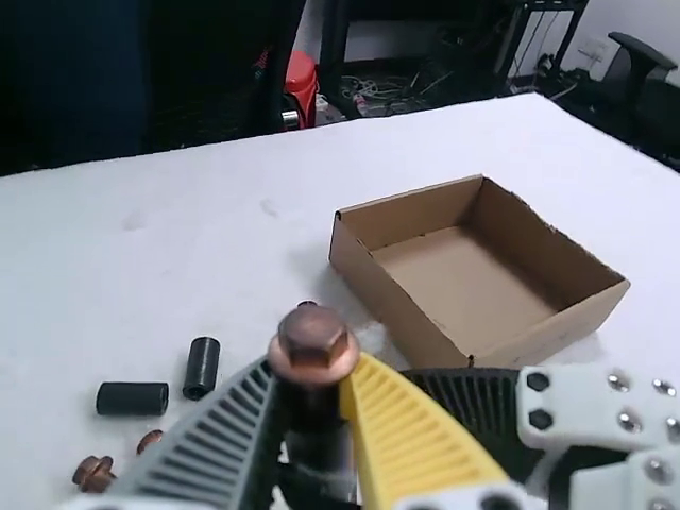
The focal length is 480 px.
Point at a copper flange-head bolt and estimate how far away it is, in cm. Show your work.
Pixel: (312, 353)
Endpoints: (279, 330), (354, 366)
Span in pixels = sqrt((354 - 279)^2 + (366 - 330)^2) = 83 px
Real span: about 1.9 cm
Distance from the camera = focal length * real span / span in pixels = 480 * 1.9 / 83 = 11.0 cm
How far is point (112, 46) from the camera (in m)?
0.438
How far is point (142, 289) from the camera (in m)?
0.339
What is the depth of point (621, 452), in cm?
10.5
